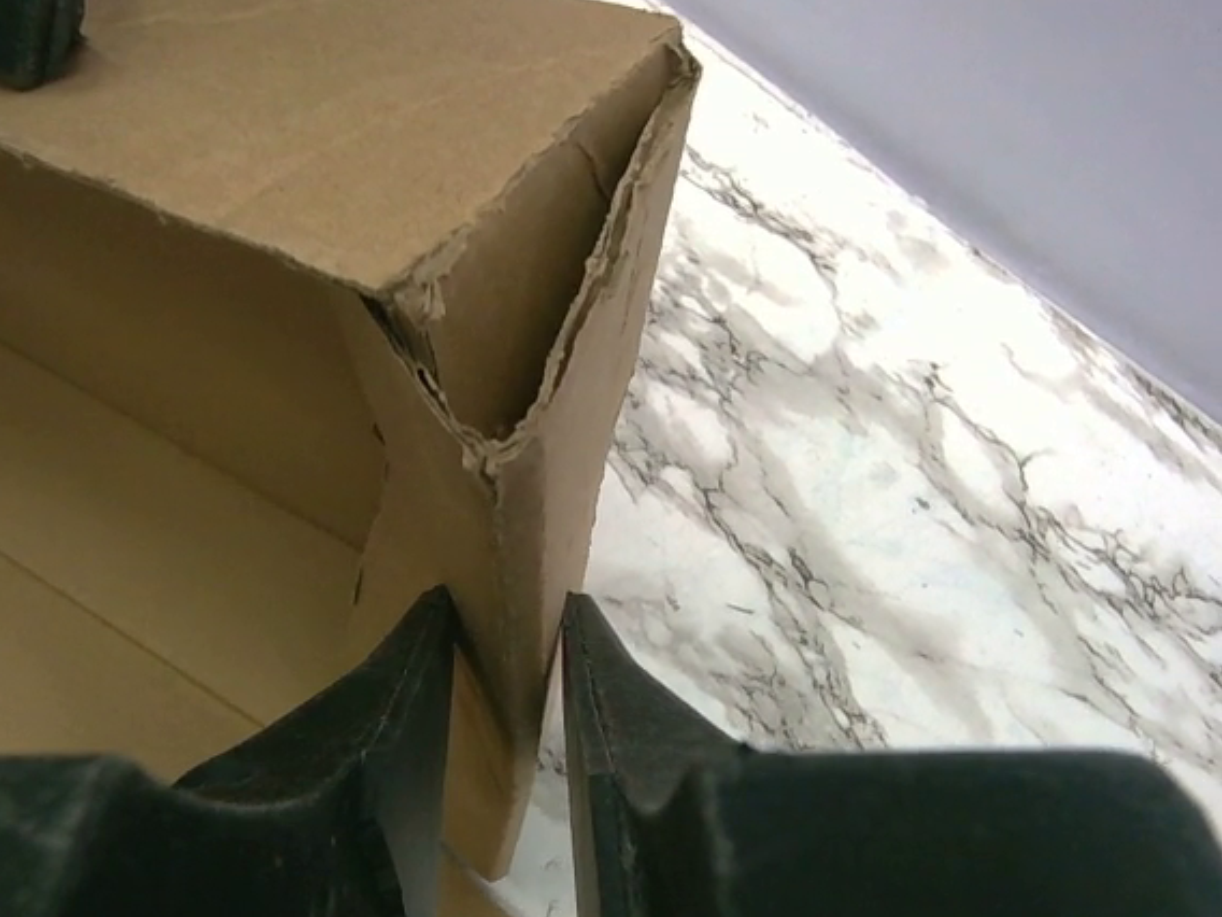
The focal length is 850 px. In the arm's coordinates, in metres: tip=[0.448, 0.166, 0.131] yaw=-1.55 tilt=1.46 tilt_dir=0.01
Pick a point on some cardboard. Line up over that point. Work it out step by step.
Cardboard: at (379, 196)
Spot straight below the gripper: (513, 614)
Error right in the image ≈ -0.020 m
Error up in the image ≈ -0.001 m
Image right, in the arm's axes = (cos(yaw), sin(yaw)) = (cos(-1.55), sin(-1.55)) = (0.021, -1.000)
Image up, in the arm's axes = (-sin(yaw), cos(yaw)) = (1.000, 0.021)
Move = error right * image right + error up * image up = -0.020 * (0.021, -1.000) + (-0.001) * (1.000, 0.021) = (-0.001, 0.020) m
Target = tip + move = (0.448, 0.166) + (-0.001, 0.020) = (0.447, 0.186) m
Length of the move = sqrt((-0.001)^2 + 0.020^2) = 0.02002 m
Lined up before moving (within 0.02 m)? 0.02002 >= 0.02, so no
